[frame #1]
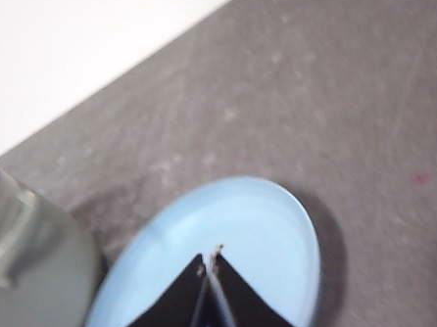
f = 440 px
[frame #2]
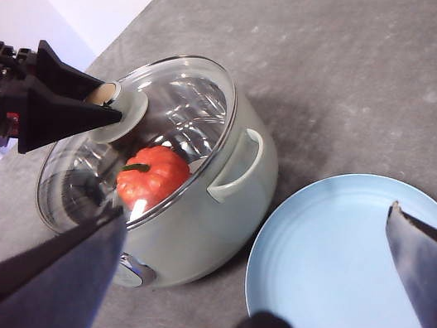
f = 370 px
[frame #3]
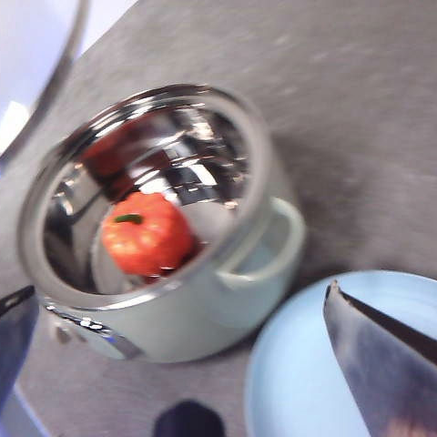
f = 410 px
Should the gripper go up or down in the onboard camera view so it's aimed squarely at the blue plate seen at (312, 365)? down
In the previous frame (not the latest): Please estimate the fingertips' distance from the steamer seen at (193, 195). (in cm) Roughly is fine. 20 cm
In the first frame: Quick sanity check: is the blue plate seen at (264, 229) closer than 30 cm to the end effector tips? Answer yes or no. yes
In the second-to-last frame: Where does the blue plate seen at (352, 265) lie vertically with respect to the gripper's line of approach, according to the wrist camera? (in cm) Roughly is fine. 16 cm down
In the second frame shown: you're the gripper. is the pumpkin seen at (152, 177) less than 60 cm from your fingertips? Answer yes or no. yes
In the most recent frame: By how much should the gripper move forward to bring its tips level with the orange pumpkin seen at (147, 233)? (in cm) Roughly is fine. 21 cm
